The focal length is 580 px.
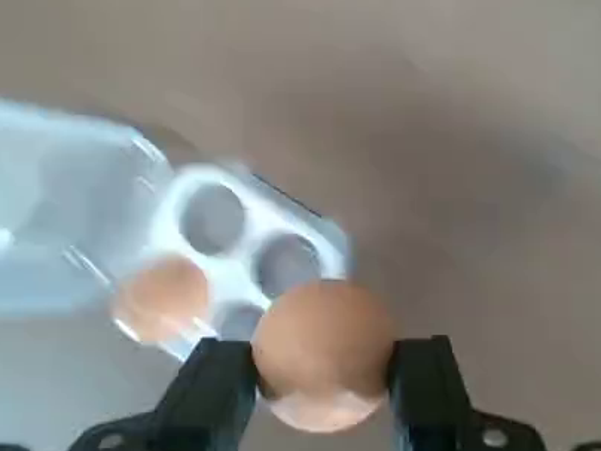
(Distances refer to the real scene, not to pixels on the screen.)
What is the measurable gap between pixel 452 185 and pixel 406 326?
85mm

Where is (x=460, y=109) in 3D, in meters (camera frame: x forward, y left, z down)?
(0.284, -0.082, -0.059)

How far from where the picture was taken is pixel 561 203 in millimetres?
283

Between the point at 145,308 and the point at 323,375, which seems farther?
the point at 145,308

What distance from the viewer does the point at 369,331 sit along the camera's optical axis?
0.13 m

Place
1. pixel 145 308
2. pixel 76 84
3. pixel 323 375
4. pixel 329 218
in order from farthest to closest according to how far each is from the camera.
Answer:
pixel 76 84 → pixel 329 218 → pixel 145 308 → pixel 323 375

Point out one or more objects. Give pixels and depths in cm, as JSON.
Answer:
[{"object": "small orange-brown oval egg", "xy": [320, 352], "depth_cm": 12.8}]

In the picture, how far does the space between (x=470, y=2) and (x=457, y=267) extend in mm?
138

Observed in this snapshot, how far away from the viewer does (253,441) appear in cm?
37.1

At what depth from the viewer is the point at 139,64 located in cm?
32.5

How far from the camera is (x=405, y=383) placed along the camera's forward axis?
11.7 centimetres

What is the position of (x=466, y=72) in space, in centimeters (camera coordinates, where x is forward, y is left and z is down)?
(27.8, -8.3, -7.7)

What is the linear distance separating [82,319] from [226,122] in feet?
0.53

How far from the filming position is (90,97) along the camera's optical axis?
339 millimetres

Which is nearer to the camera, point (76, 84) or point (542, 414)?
point (542, 414)

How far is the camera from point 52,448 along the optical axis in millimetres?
413

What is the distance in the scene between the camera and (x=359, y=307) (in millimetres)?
135

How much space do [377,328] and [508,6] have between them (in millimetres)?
203
